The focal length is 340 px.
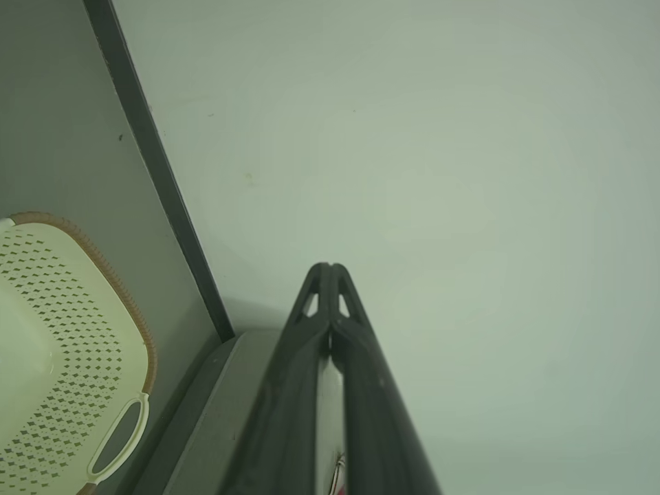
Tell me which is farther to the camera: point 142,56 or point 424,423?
point 424,423

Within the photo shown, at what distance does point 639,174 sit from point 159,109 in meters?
0.827

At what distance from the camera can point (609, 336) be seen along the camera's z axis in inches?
25.97

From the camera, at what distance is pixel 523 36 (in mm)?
462

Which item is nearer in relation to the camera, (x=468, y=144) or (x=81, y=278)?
(x=81, y=278)

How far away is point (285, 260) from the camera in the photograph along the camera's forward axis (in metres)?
0.740

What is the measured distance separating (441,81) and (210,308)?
72.6 cm

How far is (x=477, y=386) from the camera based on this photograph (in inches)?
31.91

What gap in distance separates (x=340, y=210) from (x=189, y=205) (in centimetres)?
32.9

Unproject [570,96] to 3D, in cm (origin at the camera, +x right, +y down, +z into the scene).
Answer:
(35.8, -22.4, 48.2)

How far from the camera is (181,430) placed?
2.031ft

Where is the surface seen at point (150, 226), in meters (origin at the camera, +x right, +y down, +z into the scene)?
(-0.368, -0.044, 0.676)

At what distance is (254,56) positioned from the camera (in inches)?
21.39

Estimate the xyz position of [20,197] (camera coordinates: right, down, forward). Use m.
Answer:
(-0.419, -0.069, 0.429)

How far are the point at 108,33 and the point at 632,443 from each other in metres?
1.489

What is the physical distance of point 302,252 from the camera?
0.723 m

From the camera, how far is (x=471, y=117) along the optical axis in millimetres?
528

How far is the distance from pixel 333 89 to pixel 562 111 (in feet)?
1.160

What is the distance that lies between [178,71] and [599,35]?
2.112 ft

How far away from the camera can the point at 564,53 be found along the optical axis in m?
0.459

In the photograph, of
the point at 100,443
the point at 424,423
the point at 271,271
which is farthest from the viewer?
the point at 424,423

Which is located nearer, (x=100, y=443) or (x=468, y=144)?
(x=100, y=443)

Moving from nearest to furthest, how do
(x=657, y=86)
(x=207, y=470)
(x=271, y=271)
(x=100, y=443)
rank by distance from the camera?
(x=100, y=443)
(x=657, y=86)
(x=207, y=470)
(x=271, y=271)
